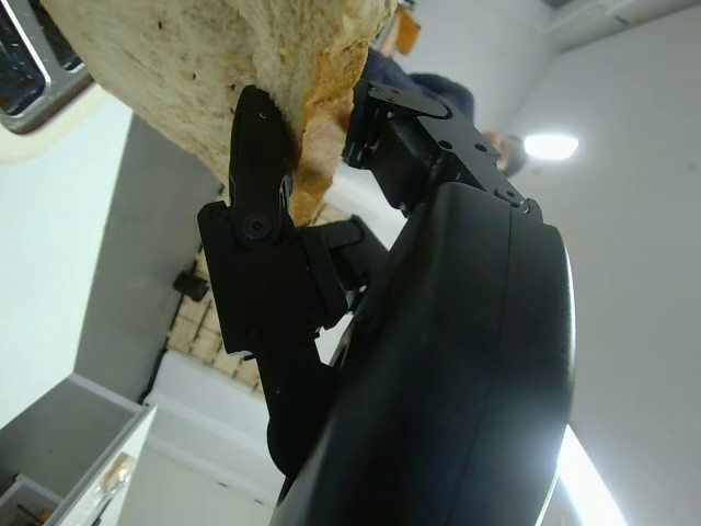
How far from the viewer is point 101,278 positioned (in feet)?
6.386

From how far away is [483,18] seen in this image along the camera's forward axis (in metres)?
3.559

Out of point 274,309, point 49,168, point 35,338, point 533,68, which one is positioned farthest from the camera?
point 533,68

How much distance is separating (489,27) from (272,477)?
5.518m

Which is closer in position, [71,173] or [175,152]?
[71,173]

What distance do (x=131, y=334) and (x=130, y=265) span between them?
824mm

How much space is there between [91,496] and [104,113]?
4.731 ft

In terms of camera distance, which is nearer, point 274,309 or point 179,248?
point 274,309

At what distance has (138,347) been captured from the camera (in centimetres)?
293.8

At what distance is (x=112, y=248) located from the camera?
1.917 meters

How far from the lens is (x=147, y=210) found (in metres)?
2.074

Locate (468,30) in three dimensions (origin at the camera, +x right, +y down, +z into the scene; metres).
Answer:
(1.388, -2.504, 3.594)

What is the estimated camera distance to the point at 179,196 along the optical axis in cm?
236.4

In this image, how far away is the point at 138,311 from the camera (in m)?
2.615

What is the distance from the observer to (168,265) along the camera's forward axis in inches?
107.94

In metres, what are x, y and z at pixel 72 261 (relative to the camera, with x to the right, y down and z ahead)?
(-0.431, 0.004, 0.525)

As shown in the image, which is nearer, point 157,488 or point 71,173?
point 71,173

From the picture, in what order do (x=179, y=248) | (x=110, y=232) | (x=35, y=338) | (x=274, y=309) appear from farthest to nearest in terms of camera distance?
(x=179, y=248)
(x=110, y=232)
(x=35, y=338)
(x=274, y=309)

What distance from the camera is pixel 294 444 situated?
0.224ft

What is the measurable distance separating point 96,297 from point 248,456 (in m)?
2.636

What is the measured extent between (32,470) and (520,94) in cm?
572.4

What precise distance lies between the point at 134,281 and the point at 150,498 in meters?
2.574

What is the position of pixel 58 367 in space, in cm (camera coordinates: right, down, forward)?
(-54.8, 21.1, 63.1)
